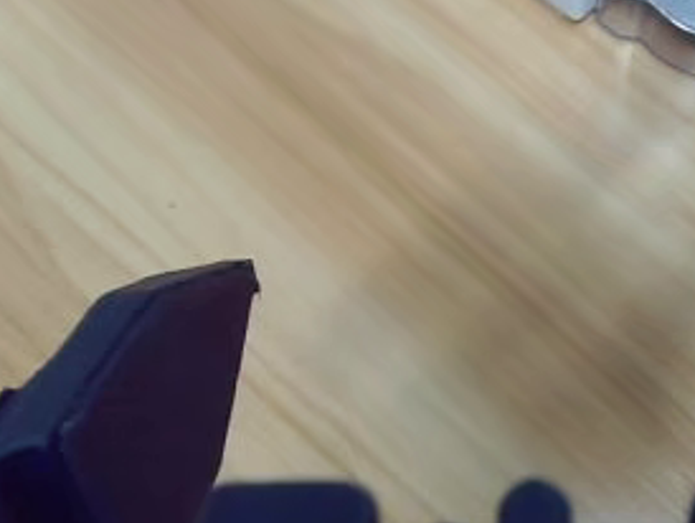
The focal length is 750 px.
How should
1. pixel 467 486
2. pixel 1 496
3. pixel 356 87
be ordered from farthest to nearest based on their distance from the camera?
pixel 356 87, pixel 467 486, pixel 1 496

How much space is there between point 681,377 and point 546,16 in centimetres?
14.8

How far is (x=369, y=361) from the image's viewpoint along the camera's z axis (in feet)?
0.876

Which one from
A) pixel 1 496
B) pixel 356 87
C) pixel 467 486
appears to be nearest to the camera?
pixel 1 496

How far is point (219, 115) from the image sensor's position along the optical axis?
30.8 cm

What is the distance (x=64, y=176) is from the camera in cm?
31.5

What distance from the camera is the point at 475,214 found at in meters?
0.273

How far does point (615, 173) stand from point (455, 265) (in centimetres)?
6.8

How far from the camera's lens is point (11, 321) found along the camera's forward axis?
0.303 metres

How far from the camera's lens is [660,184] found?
259 mm

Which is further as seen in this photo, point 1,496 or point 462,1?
point 462,1

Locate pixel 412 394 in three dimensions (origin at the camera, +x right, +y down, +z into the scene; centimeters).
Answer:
(2.2, 4.6, 26.0)

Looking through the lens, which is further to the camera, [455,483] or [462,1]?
[462,1]

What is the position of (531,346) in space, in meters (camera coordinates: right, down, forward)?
(0.063, 0.029, 0.254)

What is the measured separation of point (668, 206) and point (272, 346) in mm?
150

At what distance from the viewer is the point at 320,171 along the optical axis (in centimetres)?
29.2

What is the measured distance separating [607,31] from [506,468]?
0.169 meters

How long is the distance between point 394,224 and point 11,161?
14.7cm

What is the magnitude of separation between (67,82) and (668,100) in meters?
0.230

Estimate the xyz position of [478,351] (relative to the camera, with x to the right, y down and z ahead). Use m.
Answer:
(0.044, 0.031, 0.258)

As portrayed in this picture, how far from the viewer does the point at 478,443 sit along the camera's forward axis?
25.0cm

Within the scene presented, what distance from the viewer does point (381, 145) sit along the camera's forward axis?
0.949ft

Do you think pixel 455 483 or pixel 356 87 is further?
pixel 356 87
